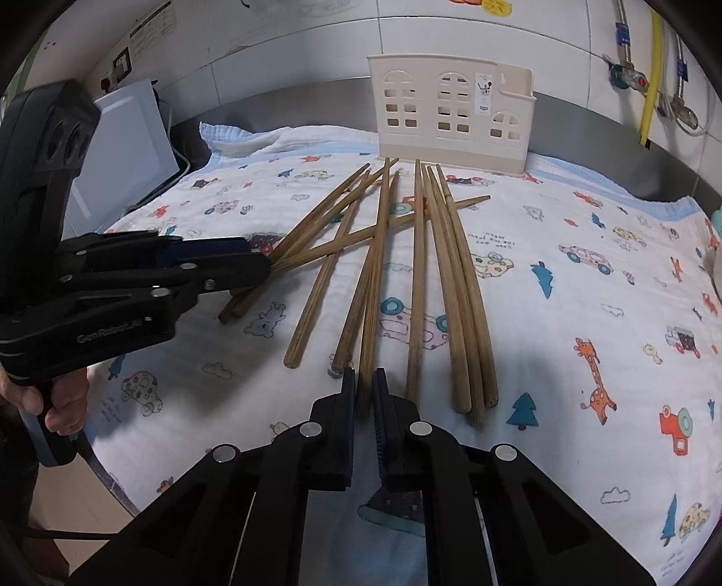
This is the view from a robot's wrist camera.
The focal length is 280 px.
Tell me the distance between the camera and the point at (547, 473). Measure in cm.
8.6

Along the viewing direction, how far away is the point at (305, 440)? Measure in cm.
7.2

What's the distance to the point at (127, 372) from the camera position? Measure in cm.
14.1

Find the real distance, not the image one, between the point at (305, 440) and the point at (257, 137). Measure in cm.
49.0

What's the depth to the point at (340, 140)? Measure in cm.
36.5

